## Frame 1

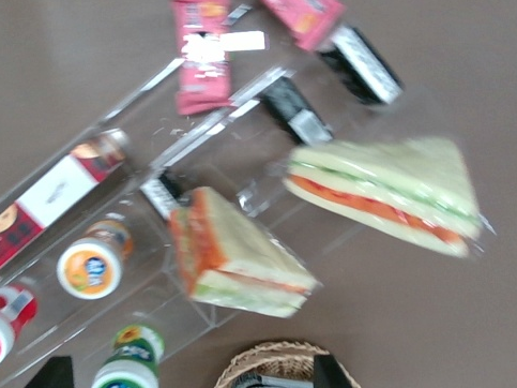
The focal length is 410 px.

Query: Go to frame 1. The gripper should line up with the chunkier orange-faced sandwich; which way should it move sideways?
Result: Right.
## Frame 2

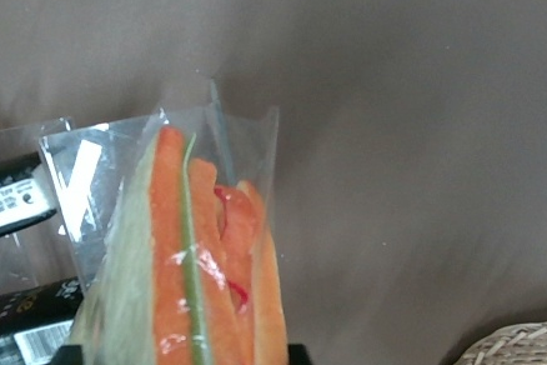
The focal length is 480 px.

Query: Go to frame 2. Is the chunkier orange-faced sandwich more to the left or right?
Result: Left.
